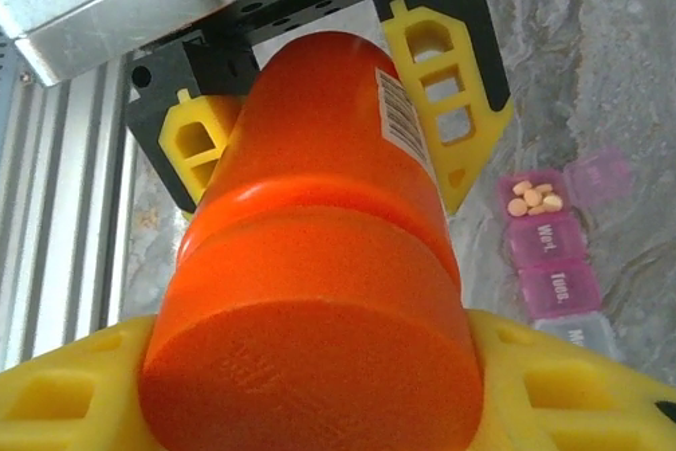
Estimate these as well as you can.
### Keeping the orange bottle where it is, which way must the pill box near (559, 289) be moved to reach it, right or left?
left

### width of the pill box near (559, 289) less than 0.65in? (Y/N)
N

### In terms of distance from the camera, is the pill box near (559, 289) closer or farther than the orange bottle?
farther

